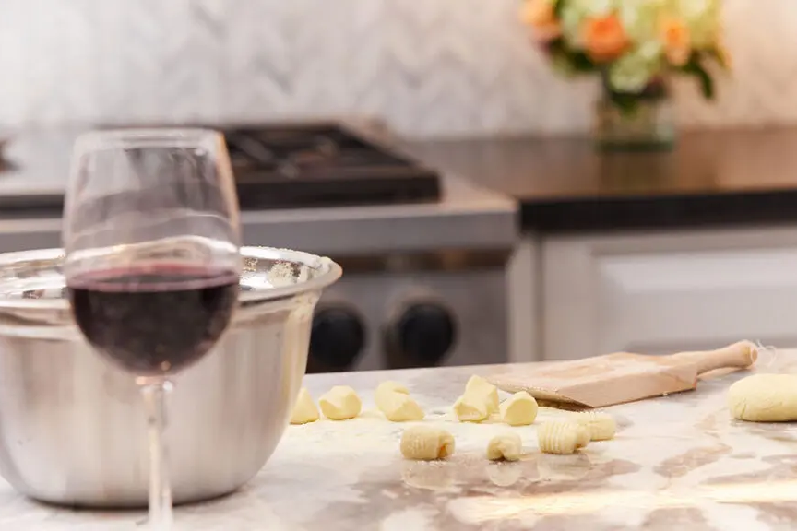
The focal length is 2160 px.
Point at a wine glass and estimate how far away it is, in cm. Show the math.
Location: (150, 262)
Edges: (148, 131), (159, 528)
Apparent span = √((159 - 148)² + (528 - 131)²) = 397 px
True span ≈ 20.1 cm
Distance from the camera = focal length · true span / apparent span = 2160 · 20.1 / 397 = 109.4 cm
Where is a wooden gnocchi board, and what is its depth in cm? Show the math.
Location: (622, 375)
Edges: (492, 383), (756, 358)
Apparent span = √((756 - 492)² + (383 - 358)²) = 265 px
True span ≈ 16.6 cm
Distance from the camera = focal length · true span / apparent span = 2160 · 16.6 / 265 = 135.3 cm
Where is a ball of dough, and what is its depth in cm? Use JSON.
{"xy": [783, 398], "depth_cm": 128.9}
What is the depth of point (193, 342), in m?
1.101
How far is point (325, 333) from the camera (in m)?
1.914
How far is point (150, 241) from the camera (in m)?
1.092
